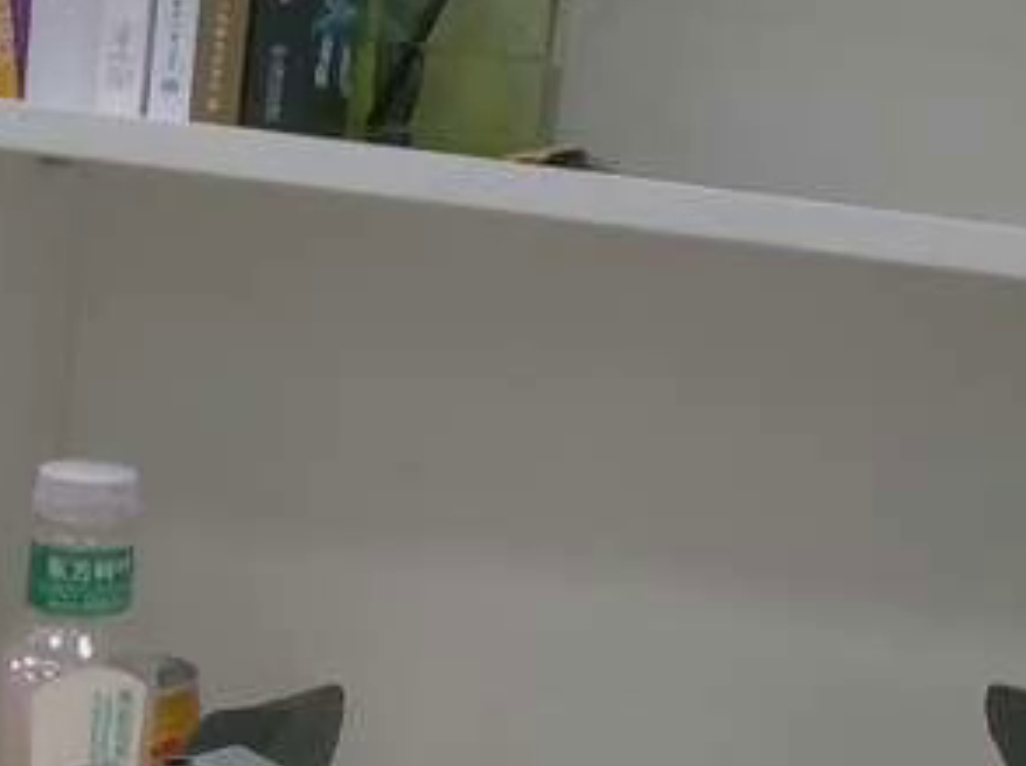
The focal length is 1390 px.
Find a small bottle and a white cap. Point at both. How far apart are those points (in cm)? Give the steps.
Small bottle: pixel (68, 708), depth ≈ 54.4 cm
White cap: pixel (82, 491), depth ≈ 54.7 cm
Offset in the image plane ≈ 8.6 cm
Depth offset = 54.7 - 54.4 = 0.3 cm
Distance = √(offset in the image plane² + depth offset²) = √(8.6² + 0.3²) = 8.6 cm
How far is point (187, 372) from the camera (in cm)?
76.7
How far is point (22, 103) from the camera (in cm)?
51.7
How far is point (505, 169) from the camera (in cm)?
51.2
